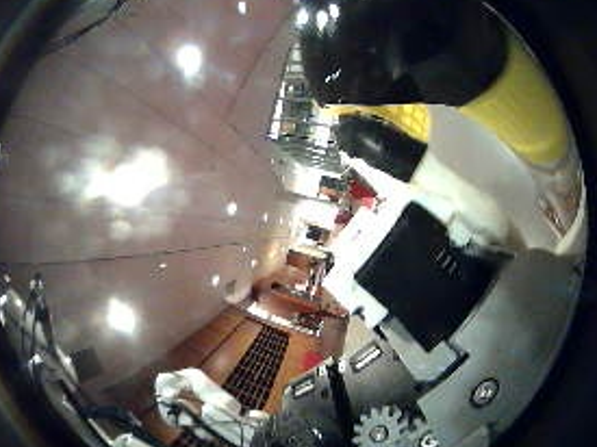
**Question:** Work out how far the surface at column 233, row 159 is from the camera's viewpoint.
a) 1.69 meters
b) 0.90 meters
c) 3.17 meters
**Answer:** c

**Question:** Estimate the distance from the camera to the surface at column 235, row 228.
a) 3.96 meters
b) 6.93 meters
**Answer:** a

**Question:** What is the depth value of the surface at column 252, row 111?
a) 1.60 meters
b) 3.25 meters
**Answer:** b

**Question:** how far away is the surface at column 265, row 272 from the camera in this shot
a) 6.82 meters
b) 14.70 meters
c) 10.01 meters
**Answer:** a

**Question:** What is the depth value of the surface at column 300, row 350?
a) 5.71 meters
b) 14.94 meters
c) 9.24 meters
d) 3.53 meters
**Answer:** d

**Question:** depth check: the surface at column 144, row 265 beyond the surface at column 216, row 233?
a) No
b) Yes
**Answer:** a

